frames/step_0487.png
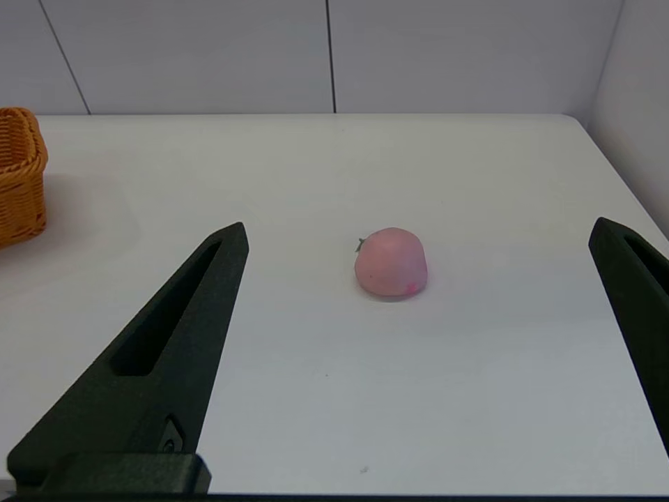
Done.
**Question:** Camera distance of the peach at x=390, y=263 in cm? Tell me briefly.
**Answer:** Along the camera's viewing axis, the peach at x=390, y=263 is 34.0 centimeters out.

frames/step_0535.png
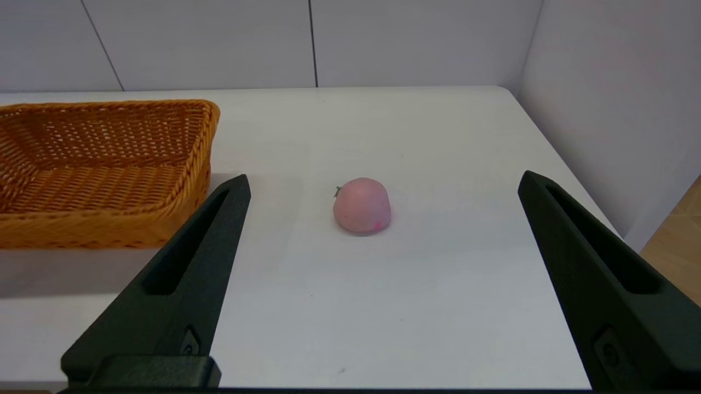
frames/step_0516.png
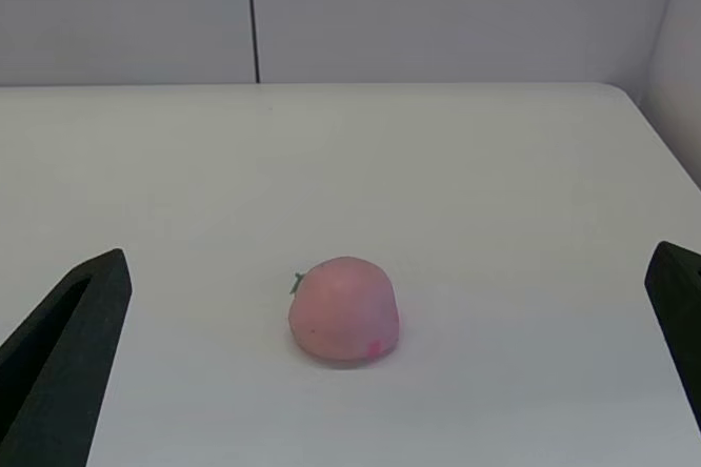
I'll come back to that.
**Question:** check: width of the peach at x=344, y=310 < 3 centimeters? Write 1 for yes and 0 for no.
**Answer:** 0

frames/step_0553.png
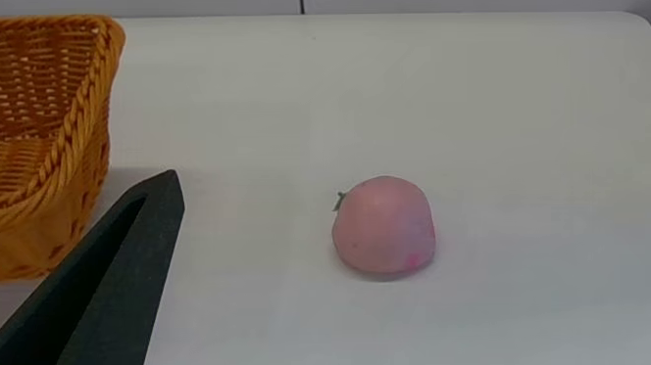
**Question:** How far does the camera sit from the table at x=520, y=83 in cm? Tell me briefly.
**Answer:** Along the camera's viewing axis, the table at x=520, y=83 is 54.5 centimeters out.

